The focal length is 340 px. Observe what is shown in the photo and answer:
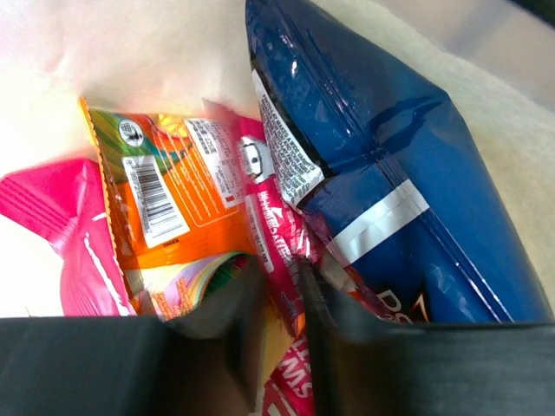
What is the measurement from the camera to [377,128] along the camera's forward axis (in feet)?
0.363

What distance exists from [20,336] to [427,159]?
109mm

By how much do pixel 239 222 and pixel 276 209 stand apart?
0.087 ft

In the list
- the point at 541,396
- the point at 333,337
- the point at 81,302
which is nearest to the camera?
the point at 541,396

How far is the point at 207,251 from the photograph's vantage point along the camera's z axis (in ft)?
0.475

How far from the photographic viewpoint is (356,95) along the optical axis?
0.113 m

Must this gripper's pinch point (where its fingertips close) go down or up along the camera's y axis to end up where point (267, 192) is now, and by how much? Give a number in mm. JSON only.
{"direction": "up", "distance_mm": 26}

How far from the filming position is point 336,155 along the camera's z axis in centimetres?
11.4

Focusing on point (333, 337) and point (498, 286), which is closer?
point (333, 337)

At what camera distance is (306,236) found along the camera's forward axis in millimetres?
132

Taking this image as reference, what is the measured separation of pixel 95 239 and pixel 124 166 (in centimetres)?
3.1

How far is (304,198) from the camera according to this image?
0.122 meters

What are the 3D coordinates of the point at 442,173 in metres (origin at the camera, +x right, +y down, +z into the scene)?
(0.051, -0.013, 0.110)

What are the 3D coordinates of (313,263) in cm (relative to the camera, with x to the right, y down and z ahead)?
(1.1, 1.9, 12.9)

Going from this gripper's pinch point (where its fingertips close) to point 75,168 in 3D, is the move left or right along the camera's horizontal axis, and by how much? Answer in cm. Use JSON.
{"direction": "left", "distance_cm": 9.0}

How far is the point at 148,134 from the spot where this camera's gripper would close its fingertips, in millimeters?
80

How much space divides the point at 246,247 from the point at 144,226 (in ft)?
0.141

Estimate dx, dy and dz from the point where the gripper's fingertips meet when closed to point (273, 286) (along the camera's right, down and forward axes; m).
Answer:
(-0.003, 0.011, -0.013)

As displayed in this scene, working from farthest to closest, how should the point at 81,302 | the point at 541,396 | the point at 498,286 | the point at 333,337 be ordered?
1. the point at 81,302
2. the point at 498,286
3. the point at 333,337
4. the point at 541,396

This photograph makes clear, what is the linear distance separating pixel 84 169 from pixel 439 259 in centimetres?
14.5

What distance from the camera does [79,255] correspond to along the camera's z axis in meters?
0.135

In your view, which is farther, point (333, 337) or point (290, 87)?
point (290, 87)

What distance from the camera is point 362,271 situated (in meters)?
0.117

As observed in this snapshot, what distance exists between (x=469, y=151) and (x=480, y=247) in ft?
0.115

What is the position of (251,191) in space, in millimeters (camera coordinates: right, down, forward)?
(-14, -9, 141)

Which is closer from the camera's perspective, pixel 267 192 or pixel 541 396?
pixel 541 396

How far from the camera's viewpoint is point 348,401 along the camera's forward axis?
62 millimetres
